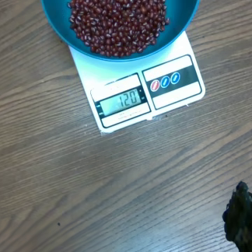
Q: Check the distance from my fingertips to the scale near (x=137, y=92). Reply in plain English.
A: That's about 25.2 cm.
